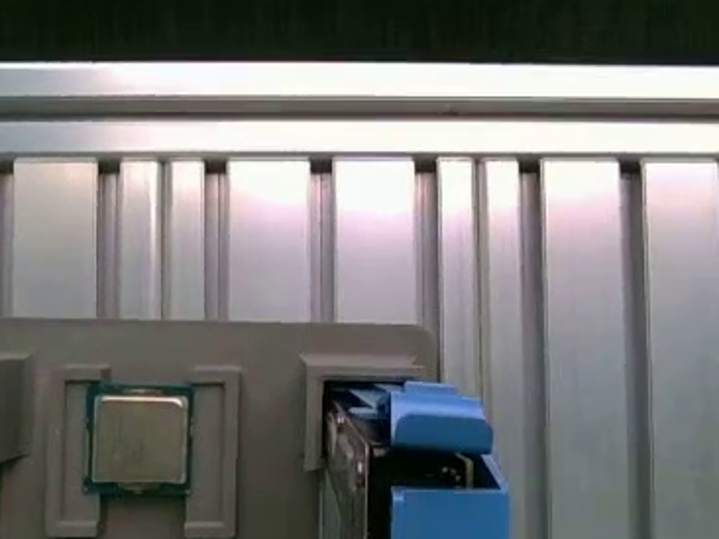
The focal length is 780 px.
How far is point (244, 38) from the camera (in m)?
1.102
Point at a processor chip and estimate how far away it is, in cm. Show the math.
Position in the image: (136, 423)
Edges: (136, 492), (141, 386)
Apparent size = √((141 − 136)² + (492 − 386)²) = 106 px
True size ≈ 3.6 cm
Distance = focal length × true size ÷ apparent size = 780 × 3.6 ÷ 106 = 26.5 cm
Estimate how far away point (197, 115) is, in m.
0.290
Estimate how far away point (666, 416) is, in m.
0.292
